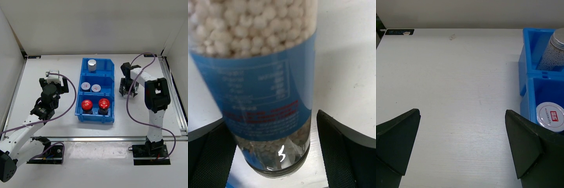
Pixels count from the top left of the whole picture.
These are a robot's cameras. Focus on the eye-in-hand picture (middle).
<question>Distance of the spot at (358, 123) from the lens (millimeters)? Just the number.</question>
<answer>183</answer>
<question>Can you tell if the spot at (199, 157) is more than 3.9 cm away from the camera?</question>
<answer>Yes.</answer>
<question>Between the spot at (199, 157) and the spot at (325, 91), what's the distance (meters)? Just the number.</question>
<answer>0.111</answer>
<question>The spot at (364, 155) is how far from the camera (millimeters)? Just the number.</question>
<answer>60</answer>
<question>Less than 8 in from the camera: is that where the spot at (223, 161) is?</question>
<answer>Yes.</answer>
